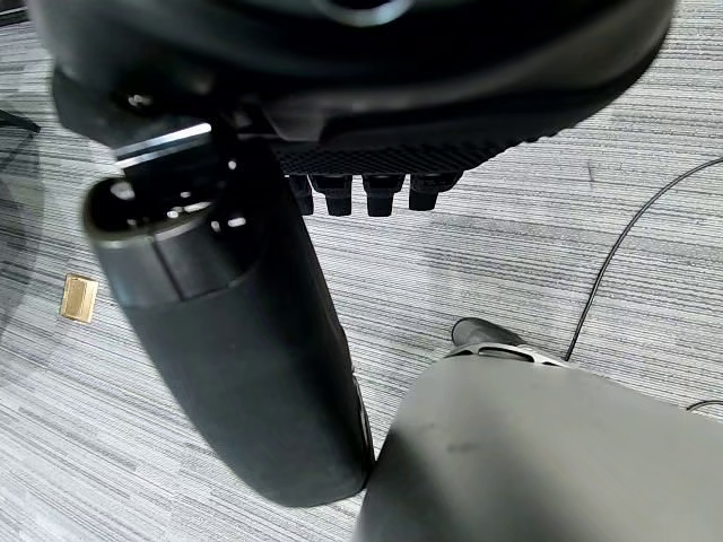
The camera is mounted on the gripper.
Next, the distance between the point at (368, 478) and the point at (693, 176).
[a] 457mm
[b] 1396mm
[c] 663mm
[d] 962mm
c

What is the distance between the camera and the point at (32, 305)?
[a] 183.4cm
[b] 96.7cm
b

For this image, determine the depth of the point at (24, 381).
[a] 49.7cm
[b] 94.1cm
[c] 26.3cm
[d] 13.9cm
b

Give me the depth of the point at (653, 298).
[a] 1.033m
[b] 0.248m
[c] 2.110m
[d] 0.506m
d

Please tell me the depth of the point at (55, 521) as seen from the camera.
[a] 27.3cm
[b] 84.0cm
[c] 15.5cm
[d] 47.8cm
b

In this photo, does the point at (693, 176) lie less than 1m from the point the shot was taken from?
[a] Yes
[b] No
a

